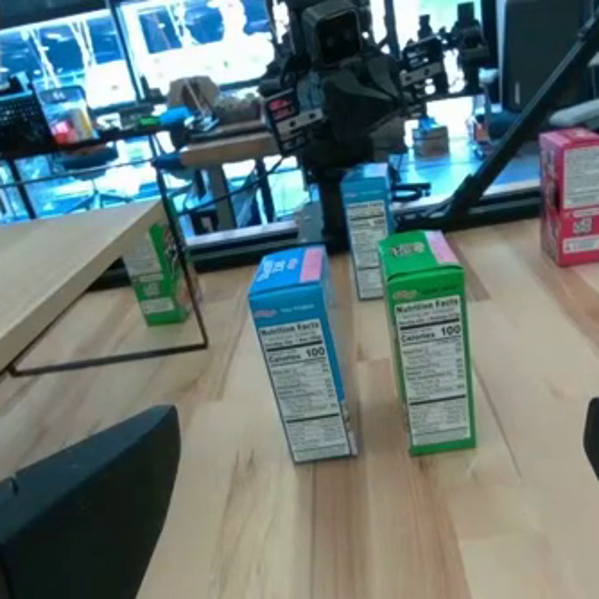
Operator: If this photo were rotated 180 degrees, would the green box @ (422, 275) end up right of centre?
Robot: No
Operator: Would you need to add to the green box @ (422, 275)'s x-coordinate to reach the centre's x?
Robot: No
